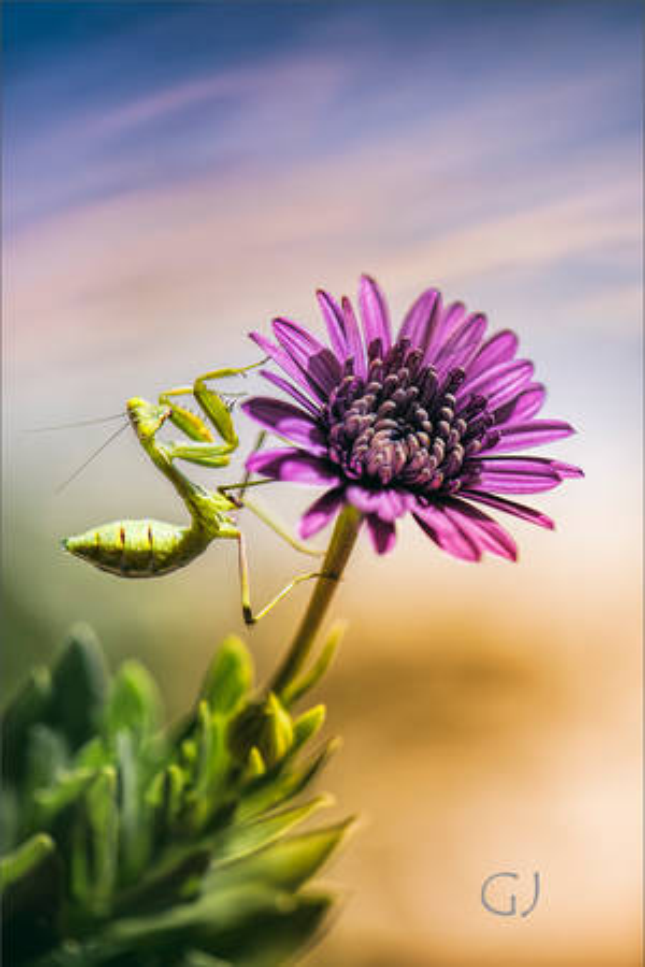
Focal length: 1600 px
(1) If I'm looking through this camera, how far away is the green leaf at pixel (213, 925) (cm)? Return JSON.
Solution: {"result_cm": 24.4}
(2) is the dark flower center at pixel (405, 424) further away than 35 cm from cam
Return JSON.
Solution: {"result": false}
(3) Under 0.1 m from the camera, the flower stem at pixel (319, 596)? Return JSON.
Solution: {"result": false}
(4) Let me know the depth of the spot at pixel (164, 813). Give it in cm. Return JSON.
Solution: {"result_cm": 24.0}
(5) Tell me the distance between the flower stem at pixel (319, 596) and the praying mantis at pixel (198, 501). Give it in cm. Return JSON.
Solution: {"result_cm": 2.3}
